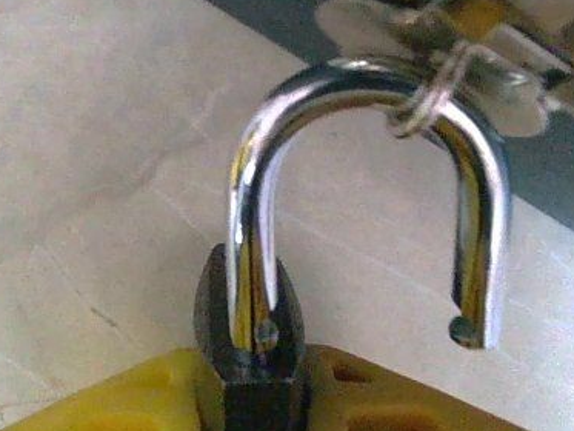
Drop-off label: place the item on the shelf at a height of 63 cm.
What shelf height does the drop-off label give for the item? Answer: 63 cm
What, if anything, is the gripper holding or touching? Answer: A U-shaped metal shackle
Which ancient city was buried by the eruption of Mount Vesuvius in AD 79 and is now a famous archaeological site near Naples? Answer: Pompeii
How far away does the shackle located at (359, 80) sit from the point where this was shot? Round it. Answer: 2 inches.
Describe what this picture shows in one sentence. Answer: A shiny U-shaped metal shackle stands in dark jaws with yellow parts on either side, with a small wire ring looped around it and flat silvery pieces nearby, above a pale surface.
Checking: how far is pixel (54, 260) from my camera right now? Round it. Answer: 4 inches.
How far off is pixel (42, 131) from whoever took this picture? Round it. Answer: 3 inches.
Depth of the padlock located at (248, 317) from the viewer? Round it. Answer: 3 inches.
